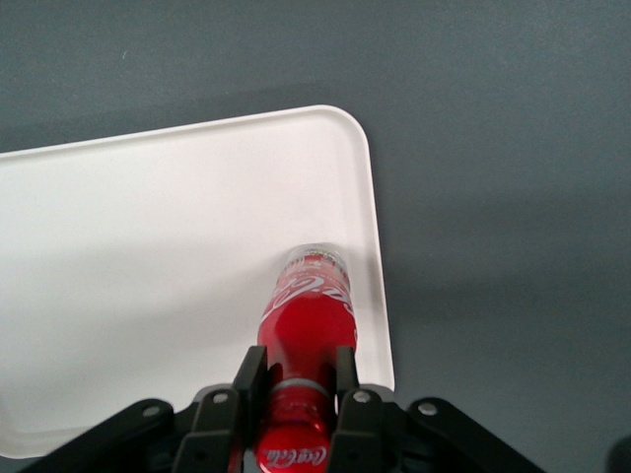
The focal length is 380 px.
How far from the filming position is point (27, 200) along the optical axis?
0.299 metres

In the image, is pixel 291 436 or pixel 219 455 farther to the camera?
pixel 291 436

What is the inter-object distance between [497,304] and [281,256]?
18.7 cm

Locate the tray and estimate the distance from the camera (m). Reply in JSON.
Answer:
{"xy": [147, 245], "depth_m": 0.307}

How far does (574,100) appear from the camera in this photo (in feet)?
0.929

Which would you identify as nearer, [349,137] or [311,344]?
[311,344]

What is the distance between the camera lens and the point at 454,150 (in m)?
0.291

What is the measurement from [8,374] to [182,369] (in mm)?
156

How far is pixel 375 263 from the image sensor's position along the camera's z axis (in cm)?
31.0

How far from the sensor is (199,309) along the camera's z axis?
31.9cm

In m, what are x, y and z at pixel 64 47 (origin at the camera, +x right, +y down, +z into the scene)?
(-0.186, -0.138, 0.274)

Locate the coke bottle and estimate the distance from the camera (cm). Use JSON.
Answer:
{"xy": [308, 314], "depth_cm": 17.7}

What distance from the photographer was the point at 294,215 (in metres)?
0.301

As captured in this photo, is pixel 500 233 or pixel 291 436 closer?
pixel 291 436

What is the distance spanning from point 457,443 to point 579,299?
300mm

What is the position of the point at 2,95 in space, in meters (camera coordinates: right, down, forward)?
(-0.237, -0.106, 0.281)

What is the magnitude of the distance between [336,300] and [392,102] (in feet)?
0.545

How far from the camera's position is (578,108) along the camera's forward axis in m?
0.285

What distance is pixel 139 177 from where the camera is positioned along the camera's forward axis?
0.294m
